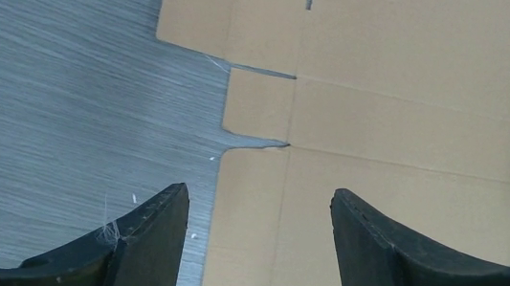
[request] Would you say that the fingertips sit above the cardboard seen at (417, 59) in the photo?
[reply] No.
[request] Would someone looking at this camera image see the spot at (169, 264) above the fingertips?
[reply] No.
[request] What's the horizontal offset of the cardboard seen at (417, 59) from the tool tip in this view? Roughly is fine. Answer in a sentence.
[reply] For the fingers to line up with the cardboard seen at (417, 59), the hand should shift 0.15 m right.
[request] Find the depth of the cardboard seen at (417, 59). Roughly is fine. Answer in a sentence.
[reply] In this image, the depth of the cardboard seen at (417, 59) is roughly 0.36 m.
